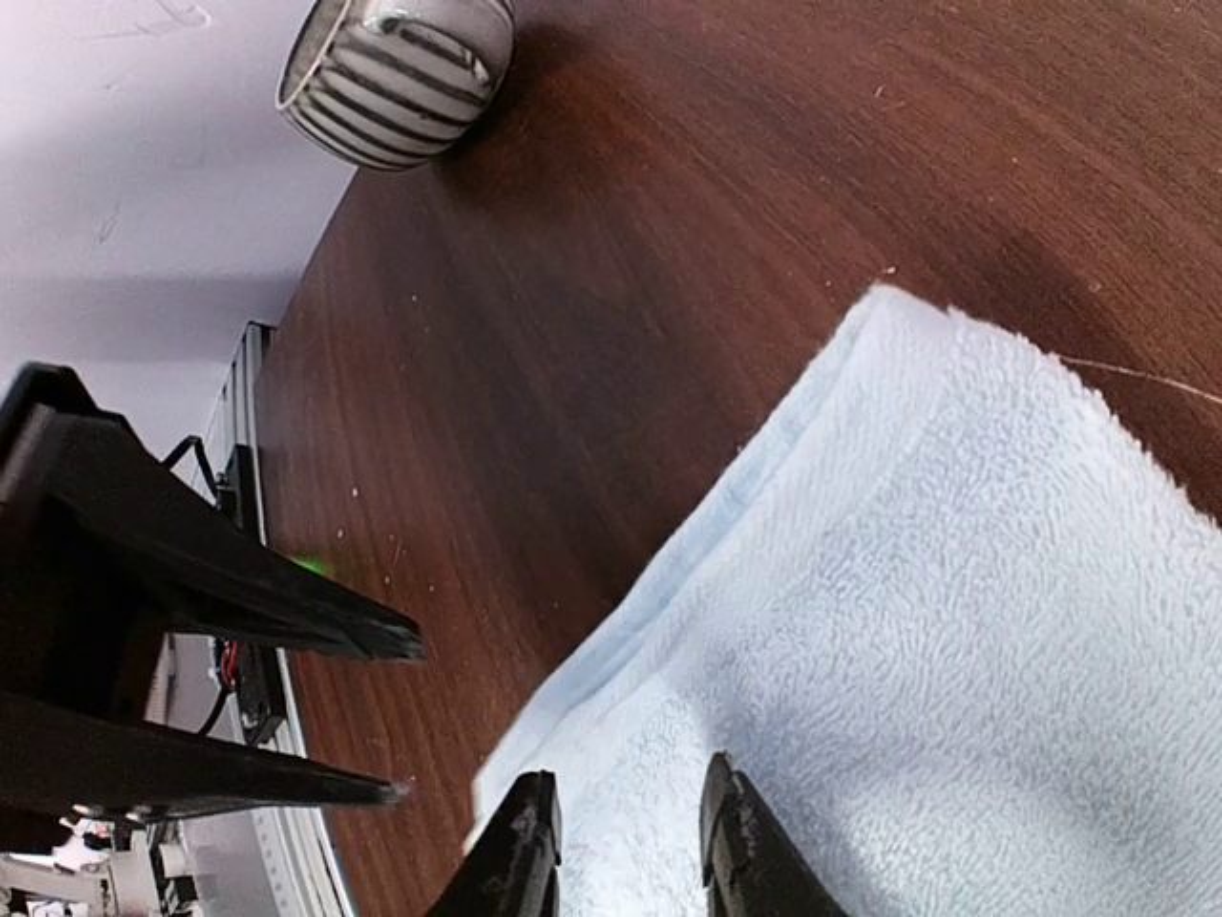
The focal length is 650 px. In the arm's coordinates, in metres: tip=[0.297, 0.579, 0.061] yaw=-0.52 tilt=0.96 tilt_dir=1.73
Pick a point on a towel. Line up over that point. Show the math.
Towel: pixel (936, 616)
Where the gripper would land: (758, 761)
Error right in the picture ~ 0.042 m
Error up in the picture ~ 0.027 m
Picture right, in the arm's axes = (cos(yaw), sin(yaw)) = (cos(-0.52), sin(-0.52)) = (0.868, -0.497)
Picture up, in the arm's axes = (-sin(yaw), cos(yaw)) = (0.497, 0.868)
Move = error right * picture right + error up * picture up = 0.042 * (0.868, -0.497) + 0.027 * (0.497, 0.868) = (0.050, 0.003) m
Target = tip + move = (0.297, 0.579) + (0.050, 0.003) = (0.347, 0.582) m
Distance to move = sqrt(0.050**2 + 0.003**2) = 0.050 m
Lined up already (within 0.02 m)? 0.050 >= 0.02, so no
